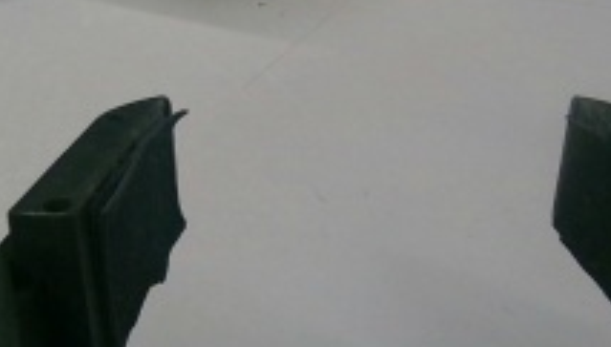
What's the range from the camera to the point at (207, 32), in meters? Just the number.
0.309

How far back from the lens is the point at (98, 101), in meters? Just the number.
0.265

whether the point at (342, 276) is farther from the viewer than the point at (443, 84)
No

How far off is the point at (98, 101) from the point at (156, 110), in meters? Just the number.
0.182

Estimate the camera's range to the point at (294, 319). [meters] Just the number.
0.172

